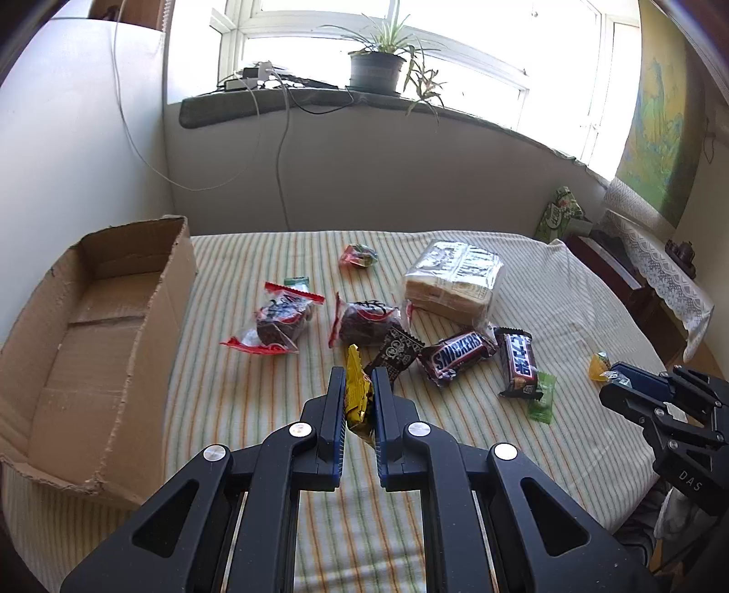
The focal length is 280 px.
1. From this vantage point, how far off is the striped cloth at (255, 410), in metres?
0.171
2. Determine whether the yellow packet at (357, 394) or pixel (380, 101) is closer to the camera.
yellow packet at (357, 394)
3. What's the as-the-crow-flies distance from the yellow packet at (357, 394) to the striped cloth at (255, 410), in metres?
0.107
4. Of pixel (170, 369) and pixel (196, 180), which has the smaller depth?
pixel (170, 369)
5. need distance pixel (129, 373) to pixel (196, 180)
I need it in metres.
0.628
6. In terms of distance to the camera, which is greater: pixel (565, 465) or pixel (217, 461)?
pixel (565, 465)
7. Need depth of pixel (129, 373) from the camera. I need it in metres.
0.106
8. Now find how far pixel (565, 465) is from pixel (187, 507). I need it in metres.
0.241
